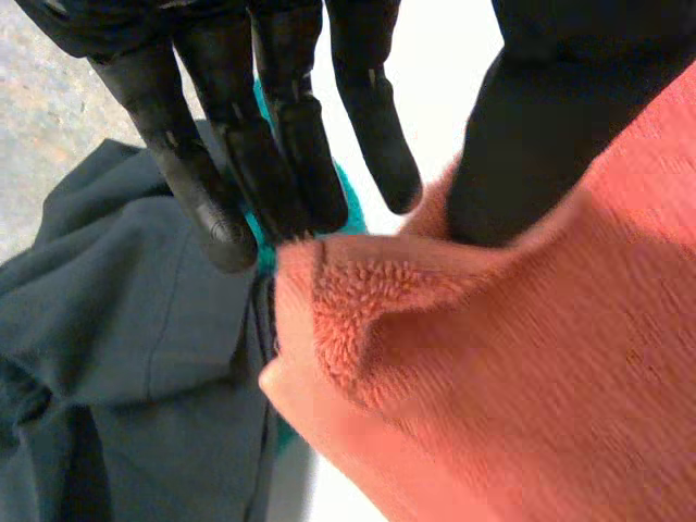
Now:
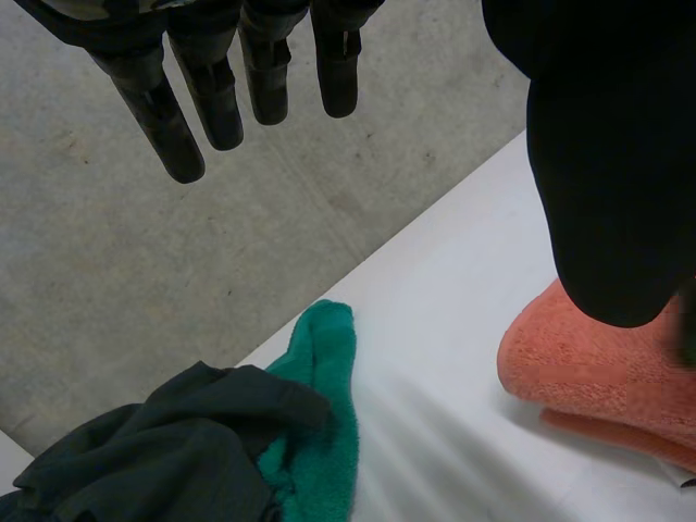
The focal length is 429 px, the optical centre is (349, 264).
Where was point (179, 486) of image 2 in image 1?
[119, 281]
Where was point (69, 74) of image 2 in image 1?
out of view
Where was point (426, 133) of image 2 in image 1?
out of view
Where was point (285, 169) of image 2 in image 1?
out of view
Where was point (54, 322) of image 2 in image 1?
out of view
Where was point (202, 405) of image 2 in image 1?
[124, 185]
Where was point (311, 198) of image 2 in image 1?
out of view
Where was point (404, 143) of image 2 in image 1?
out of view
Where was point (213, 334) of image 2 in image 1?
hidden
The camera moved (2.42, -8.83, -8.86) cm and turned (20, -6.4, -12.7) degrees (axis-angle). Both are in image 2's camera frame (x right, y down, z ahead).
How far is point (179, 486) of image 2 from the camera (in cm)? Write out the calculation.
In image 1: (119, 281)
Lens distortion: small
Corrected for the turn = (119, 281) rotated by (-20, 6.4, 12.7) degrees = (152, 385)
Parallax in y = 385 − 486 = -101 px
Pixels from centre = 385 − 264 = 121 px
Depth = (focal length × move down − pixels from centre × move ahead) / parallax = (429 × (-8.83) − 121 × (-8.86)) / (-101) = (-3788.07 − (-1072.06)) / (-101) = -2716.01 / (-101) = 26.9 cm
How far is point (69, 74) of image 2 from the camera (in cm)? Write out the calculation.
In image 1: out of view, so can't triangulate
Estimated depth ≈ 58.3 cm
